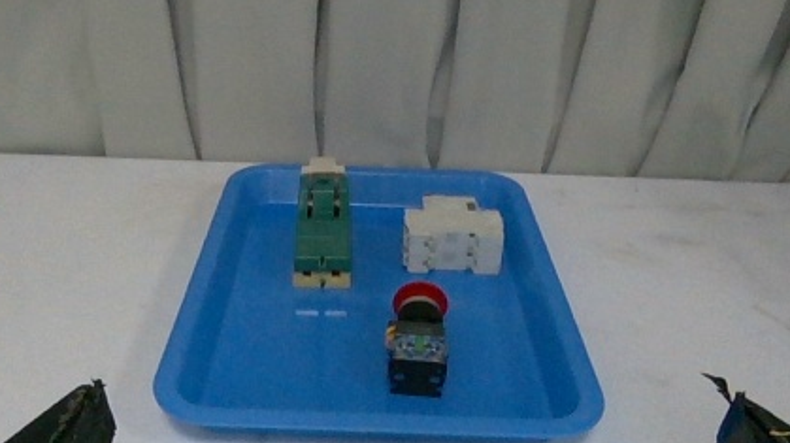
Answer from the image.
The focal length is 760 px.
How much more must the gripper move forward for its fingers to be level with the button located at (417, 338)? Report lengths in mm. -> 296
Whether the button located at (417, 338) is to the gripper's right. Answer yes or no. -> yes
